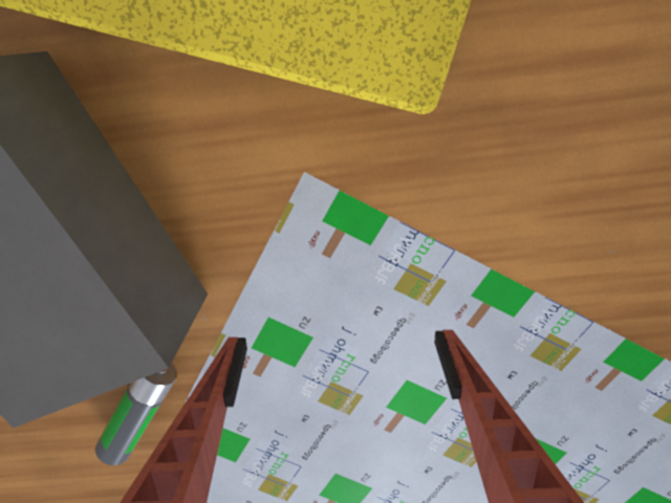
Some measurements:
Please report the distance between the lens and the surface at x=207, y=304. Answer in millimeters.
approximately 180 millimeters

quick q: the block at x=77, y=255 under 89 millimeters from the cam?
no

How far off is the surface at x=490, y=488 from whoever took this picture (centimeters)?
approximately 10.0 centimeters

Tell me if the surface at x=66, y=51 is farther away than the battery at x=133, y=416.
no

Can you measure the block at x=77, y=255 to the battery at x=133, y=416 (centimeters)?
approximately 8.7 centimeters

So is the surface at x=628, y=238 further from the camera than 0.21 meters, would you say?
no

